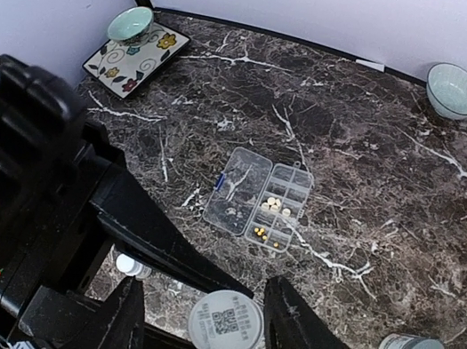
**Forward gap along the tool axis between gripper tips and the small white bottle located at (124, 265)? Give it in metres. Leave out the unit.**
0.212

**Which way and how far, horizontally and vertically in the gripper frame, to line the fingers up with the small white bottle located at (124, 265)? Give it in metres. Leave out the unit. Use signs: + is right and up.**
(-0.109, -0.241)

